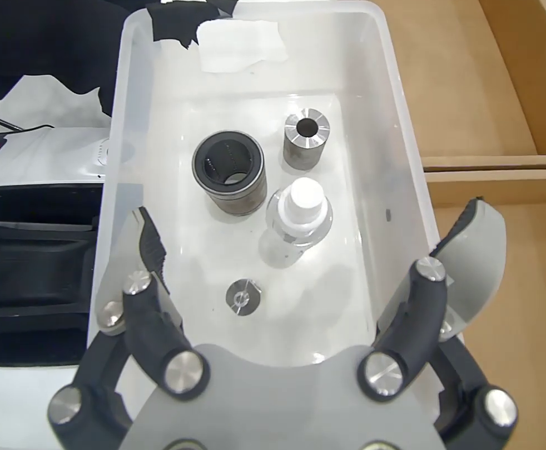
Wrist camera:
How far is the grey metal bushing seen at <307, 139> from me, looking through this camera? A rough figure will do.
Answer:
around 0.21 metres
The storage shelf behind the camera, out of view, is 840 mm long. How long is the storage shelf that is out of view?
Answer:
840 mm
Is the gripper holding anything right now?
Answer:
No, its fingers are open and nothing is held between them.
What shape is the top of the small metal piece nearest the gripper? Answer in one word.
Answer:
Round
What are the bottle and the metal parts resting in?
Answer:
They are resting on the bottom of a white plastic bin.
